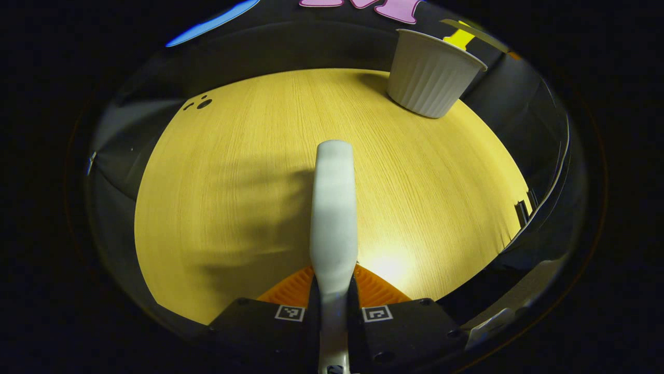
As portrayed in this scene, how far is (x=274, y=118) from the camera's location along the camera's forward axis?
282mm

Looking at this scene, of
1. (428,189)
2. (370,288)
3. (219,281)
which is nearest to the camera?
(370,288)

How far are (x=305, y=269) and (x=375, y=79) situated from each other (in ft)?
1.839

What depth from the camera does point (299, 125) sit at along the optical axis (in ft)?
0.903

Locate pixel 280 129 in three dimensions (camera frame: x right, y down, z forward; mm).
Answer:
(-92, -126, 269)

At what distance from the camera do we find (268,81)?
13.89 inches

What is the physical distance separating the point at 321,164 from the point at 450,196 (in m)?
0.237

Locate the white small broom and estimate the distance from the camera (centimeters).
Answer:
(334,208), 12.3 centimeters

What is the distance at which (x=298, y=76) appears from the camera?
37.1 cm

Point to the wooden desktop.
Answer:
[223, 208]

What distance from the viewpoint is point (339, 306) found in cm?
9.4

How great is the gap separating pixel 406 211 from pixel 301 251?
0.513 feet

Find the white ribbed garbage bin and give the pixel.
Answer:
[430, 78]

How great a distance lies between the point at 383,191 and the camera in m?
0.231

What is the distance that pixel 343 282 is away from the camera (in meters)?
0.103

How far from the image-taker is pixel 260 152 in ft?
0.805

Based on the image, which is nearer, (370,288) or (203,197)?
(370,288)

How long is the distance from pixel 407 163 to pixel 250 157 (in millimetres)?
260

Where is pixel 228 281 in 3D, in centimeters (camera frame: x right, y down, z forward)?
(-13.9, 13.7, 16.1)
